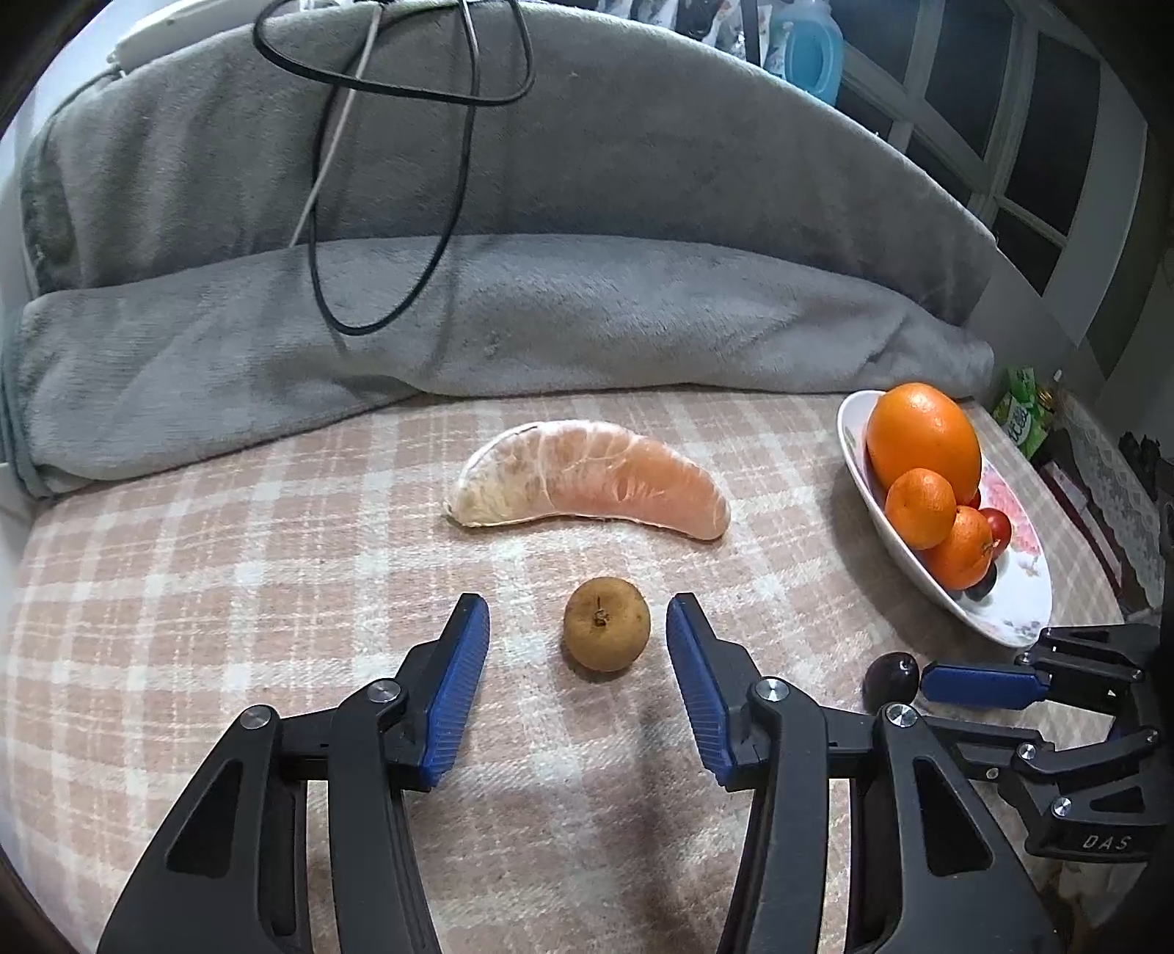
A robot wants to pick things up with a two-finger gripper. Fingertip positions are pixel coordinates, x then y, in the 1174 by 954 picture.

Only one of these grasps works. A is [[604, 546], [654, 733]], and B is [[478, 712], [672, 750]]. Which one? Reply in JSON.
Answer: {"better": "A", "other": "misses"}

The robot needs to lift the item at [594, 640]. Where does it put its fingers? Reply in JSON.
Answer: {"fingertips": [[531, 600], [666, 671]]}

